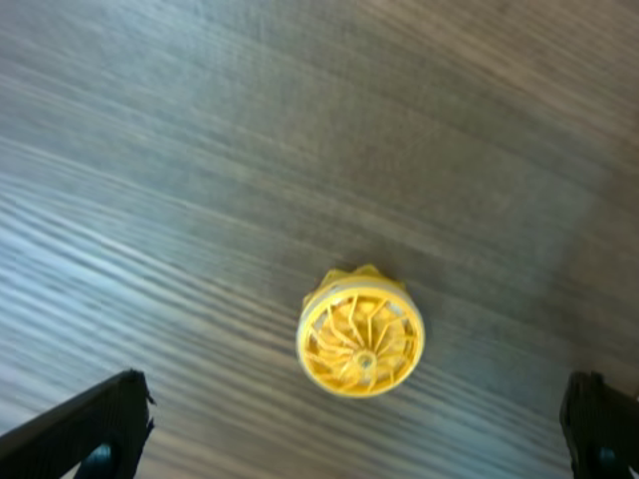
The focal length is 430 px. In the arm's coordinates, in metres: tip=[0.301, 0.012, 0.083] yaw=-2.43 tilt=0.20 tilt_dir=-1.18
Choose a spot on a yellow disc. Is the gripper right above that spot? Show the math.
Yellow disc: pixel (361, 330)
Spot straight below the gripper: (342, 272)
Gap right in the image ≈ 0.008 m
Gap up in the image ≈ -0.021 m
Image right, in the arm's axes = (cos(yaw), sin(yaw)) = (cos(-2.43), sin(-2.43)) = (-0.757, -0.653)
Image up, in the arm's axes = (-sin(yaw), cos(yaw)) = (0.653, -0.757)
Move = gap right * image right + gap up * image up = 0.008 * (-0.757, -0.653) + (-0.021) * (0.653, -0.757) = (-0.020, 0.011) m
Target = tip + move = (0.301, 0.012) + (-0.020, 0.011) = (0.281, 0.023) m
Distance to move = sqrt((-0.020)^2 + 0.011^2) = 0.023 m
Lined up (within 0.02 m)? 0.023 >= 0.02, so no
